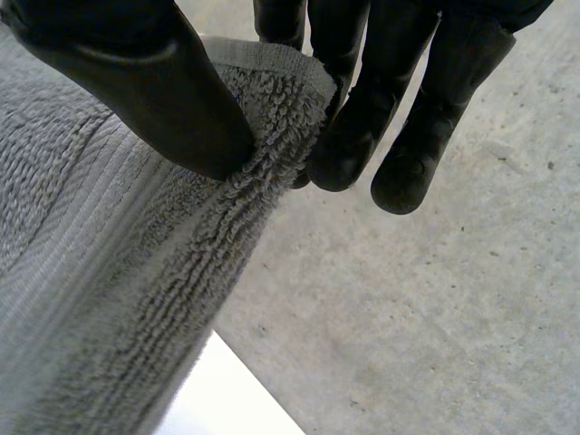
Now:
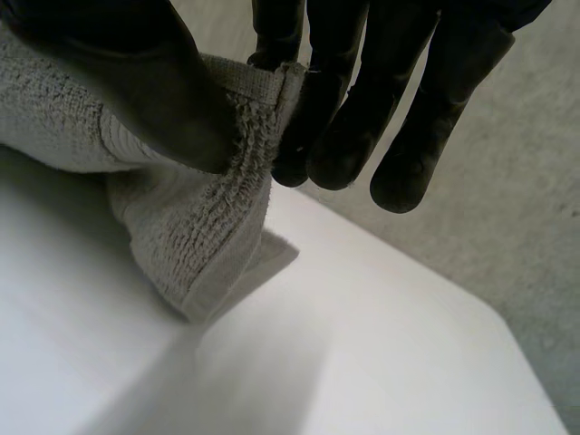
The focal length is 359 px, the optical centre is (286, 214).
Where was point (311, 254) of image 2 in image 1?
out of view
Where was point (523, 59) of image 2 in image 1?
[479, 304]
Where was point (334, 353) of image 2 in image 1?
out of view
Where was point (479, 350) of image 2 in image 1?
out of view
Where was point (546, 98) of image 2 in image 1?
[498, 350]
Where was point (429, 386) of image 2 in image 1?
out of view
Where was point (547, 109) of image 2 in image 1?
[498, 361]
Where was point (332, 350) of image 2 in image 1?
out of view
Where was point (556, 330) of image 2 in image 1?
out of view
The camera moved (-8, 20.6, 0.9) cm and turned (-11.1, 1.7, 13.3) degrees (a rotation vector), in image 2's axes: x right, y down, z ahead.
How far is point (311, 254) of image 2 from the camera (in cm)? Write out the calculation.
In image 1: out of view, so can't triangulate
Depth by eye: about 47.7 cm
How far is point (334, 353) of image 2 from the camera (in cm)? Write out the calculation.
In image 1: out of view, so can't triangulate
Depth by eye: about 30.8 cm
